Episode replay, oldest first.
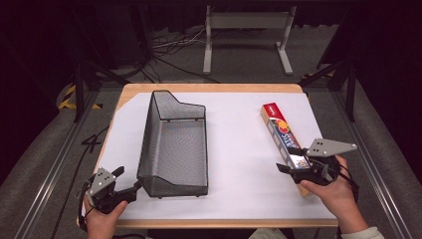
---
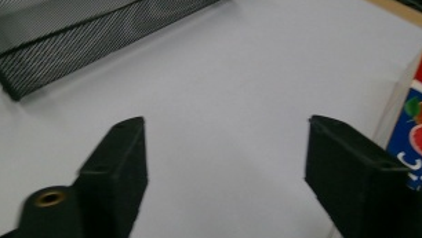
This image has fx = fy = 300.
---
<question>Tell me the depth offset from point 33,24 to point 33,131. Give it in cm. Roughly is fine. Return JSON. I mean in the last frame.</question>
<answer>{"result_cm": -9}</answer>
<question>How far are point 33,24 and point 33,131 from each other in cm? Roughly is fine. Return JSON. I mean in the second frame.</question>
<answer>{"result_cm": 16}</answer>
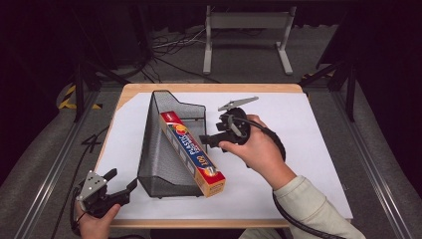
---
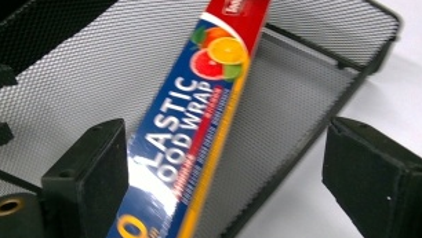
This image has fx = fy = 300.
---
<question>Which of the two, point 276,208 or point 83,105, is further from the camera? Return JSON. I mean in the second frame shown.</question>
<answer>{"result": "point 83,105"}</answer>
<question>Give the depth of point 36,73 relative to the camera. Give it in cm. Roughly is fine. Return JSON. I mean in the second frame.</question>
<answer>{"result_cm": 27}</answer>
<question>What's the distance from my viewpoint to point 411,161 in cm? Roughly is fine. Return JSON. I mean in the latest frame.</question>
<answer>{"result_cm": 7}</answer>
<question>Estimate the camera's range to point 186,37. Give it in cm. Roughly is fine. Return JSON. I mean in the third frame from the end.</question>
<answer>{"result_cm": 35}</answer>
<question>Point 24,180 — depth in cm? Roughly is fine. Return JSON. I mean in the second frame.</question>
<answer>{"result_cm": 24}</answer>
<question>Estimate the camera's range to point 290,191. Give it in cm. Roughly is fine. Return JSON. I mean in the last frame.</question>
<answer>{"result_cm": 26}</answer>
